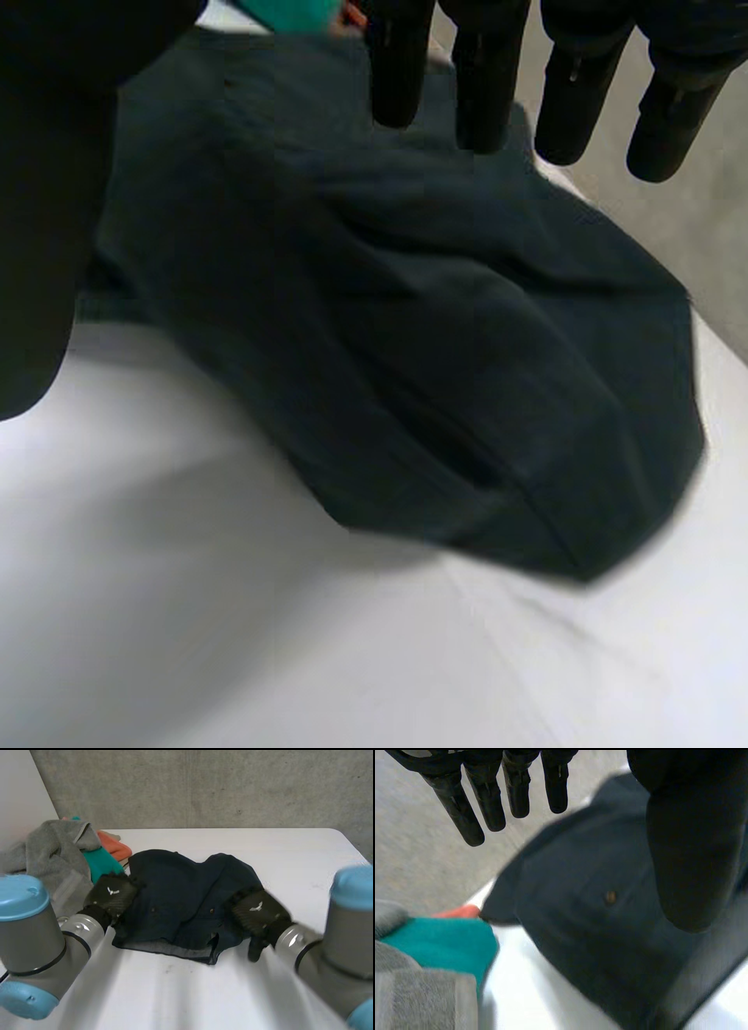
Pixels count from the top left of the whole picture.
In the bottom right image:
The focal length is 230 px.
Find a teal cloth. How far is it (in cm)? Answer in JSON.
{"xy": [439, 944], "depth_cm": 27.5}
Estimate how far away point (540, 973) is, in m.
0.249
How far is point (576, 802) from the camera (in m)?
0.774
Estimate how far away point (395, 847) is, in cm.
55.3
